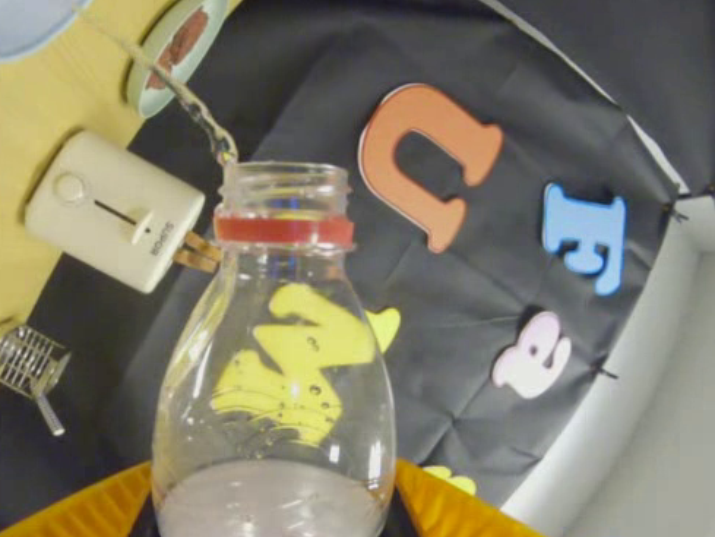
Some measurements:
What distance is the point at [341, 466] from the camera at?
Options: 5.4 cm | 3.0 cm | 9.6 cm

9.6 cm

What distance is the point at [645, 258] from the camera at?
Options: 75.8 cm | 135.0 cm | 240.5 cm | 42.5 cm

135.0 cm

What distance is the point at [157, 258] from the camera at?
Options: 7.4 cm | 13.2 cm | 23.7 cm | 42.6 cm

42.6 cm

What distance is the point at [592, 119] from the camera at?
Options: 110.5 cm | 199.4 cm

110.5 cm

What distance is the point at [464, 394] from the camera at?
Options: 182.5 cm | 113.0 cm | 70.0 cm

113.0 cm

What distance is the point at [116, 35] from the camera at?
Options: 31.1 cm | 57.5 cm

31.1 cm

